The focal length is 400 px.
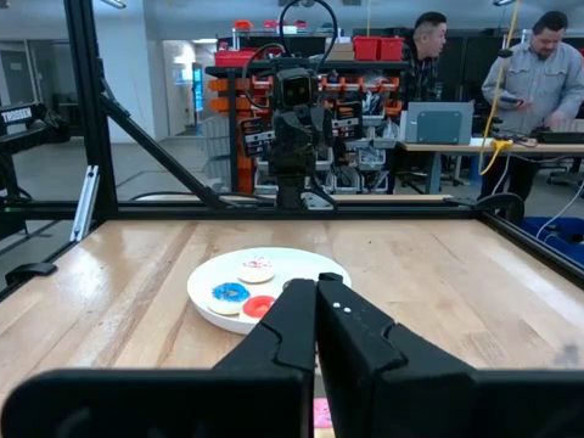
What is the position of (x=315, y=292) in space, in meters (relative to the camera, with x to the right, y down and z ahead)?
(0.005, 0.017, 0.088)

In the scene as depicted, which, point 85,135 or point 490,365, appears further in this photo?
point 85,135

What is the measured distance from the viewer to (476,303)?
18.02 inches

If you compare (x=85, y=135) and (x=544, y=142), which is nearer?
(x=85, y=135)

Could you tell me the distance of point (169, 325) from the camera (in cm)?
40.1

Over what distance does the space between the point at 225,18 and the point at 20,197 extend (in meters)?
4.34

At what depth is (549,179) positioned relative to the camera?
3904mm

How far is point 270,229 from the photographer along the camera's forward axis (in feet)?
2.27

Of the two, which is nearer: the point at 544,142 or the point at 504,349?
the point at 504,349

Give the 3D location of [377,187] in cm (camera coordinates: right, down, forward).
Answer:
(54.1, -19.7, 250.8)

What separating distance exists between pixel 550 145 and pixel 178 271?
2494 mm

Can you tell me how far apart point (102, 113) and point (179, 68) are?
4372 mm

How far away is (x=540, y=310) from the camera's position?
0.44 meters

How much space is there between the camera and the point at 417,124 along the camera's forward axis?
7.837 ft

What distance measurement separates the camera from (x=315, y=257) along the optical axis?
0.55 metres

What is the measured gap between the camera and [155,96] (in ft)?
15.23

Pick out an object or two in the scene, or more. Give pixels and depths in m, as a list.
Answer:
- table [578,147]: 2.299 m

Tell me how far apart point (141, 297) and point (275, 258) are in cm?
18.6
